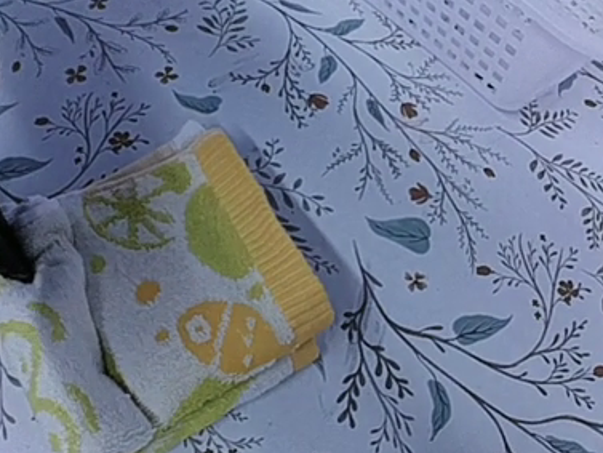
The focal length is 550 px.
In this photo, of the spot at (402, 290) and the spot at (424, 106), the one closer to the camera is the spot at (402, 290).
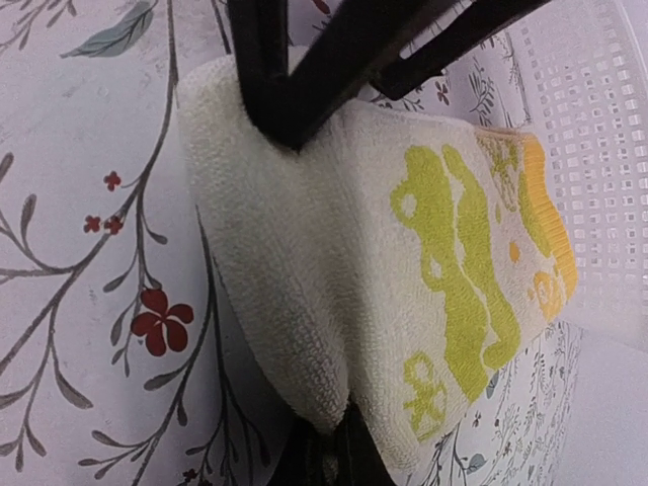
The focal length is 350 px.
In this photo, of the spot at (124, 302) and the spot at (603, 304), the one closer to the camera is the spot at (124, 302).
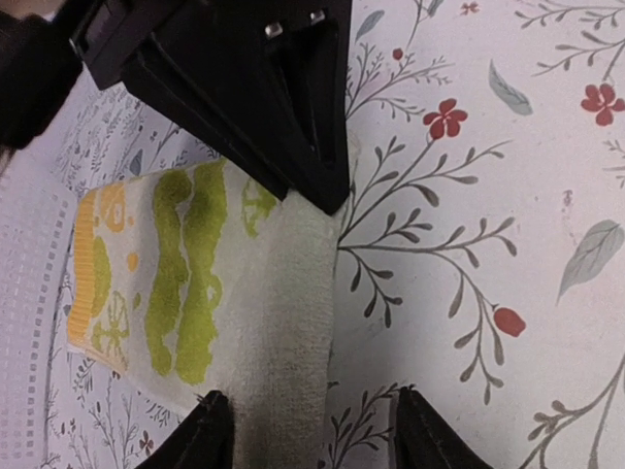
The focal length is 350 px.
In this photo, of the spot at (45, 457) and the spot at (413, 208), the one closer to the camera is the spot at (413, 208).
